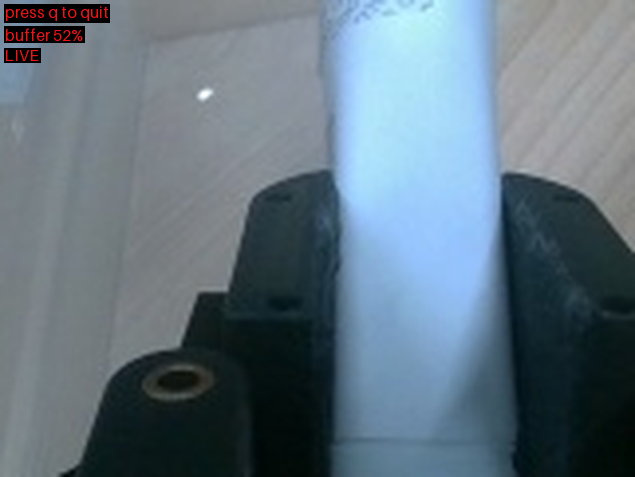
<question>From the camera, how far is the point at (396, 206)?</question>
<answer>approx. 98 millimeters</answer>
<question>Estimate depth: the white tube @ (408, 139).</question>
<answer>approx. 100 millimeters</answer>
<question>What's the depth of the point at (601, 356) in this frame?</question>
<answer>approx. 74 millimeters</answer>
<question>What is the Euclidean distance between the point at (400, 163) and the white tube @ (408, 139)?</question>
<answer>approx. 3 millimeters</answer>
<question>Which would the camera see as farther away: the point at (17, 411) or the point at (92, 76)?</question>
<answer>the point at (92, 76)</answer>
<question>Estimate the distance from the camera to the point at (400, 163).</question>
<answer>approx. 99 millimeters</answer>
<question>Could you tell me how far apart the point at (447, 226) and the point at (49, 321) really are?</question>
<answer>approx. 96 millimeters</answer>
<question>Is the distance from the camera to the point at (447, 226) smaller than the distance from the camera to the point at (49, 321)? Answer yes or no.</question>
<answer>yes</answer>
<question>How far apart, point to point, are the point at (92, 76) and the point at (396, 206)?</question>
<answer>approx. 121 millimeters</answer>
